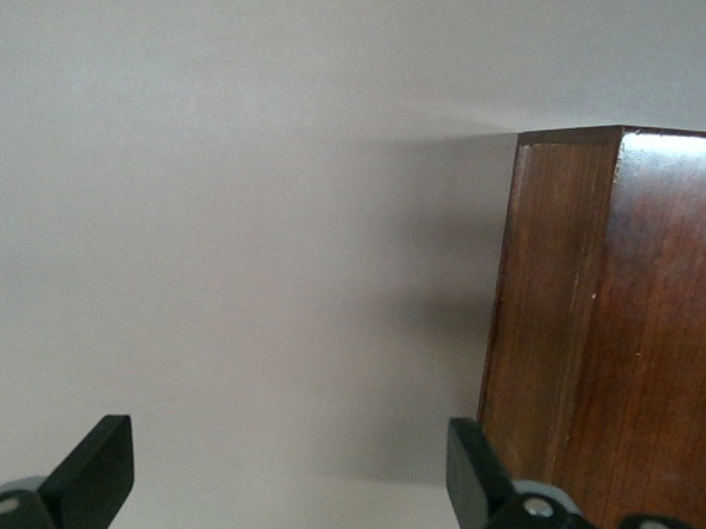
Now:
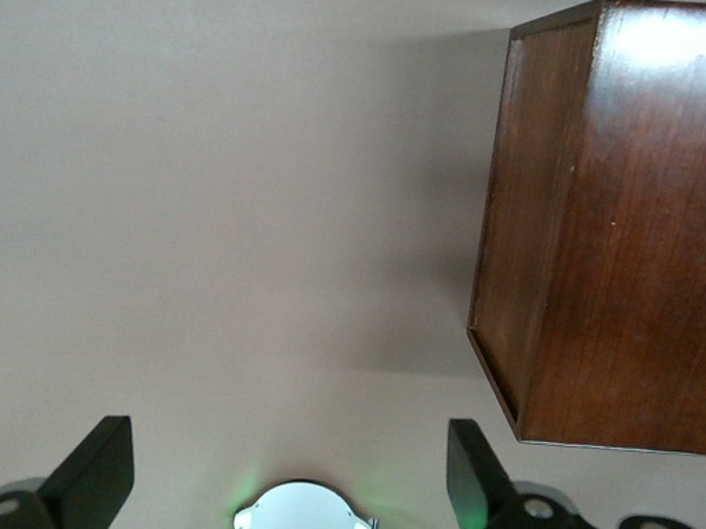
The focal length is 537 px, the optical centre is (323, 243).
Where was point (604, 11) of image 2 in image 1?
[624, 138]
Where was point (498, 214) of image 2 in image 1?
[507, 321]
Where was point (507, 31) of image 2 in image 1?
[515, 135]
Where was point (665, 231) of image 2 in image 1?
[693, 363]
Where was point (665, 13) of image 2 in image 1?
[686, 141]
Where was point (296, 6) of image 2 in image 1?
[302, 105]
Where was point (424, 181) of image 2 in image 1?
[430, 282]
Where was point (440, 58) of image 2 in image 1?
[447, 160]
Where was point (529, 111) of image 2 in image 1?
[541, 221]
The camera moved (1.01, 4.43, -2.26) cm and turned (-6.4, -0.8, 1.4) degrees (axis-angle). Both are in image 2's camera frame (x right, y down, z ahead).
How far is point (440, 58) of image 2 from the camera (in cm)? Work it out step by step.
Same point in image 1: (447, 160)
Lens distortion: small
Corrected for the turn = (447, 160) rotated by (6.4, 0.8, -1.4) degrees = (455, 94)
Disparity in y = 94 - 58 = 36 px
Pixels from centre = 94 - 243 = -149 px
Depth = (focal length × move down - pixels from centre × move ahead) / disparity = (537 × 4.43 - (-149) × (-2.26)) / 36 = (2378.91 - 336.74) / 36 = 2042.17 / 36 = 56.7 cm
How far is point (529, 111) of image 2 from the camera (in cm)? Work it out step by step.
Same point in image 1: (541, 221)
Lens distortion: small
Corrected for the turn = (541, 221) rotated by (6.4, 0.8, -1.4) degrees = (551, 155)
Disparity in y = 155 - 111 = 44 px
Pixels from centre = 155 - 243 = -88 px
Depth = (focal length × move down - pixels from centre × move ahead) / disparity = (537 × 4.43 - (-88) × (-2.26)) / 44 = (2378.91 - 198.88) / 44 = 2180.03 / 44 = 49.5 cm
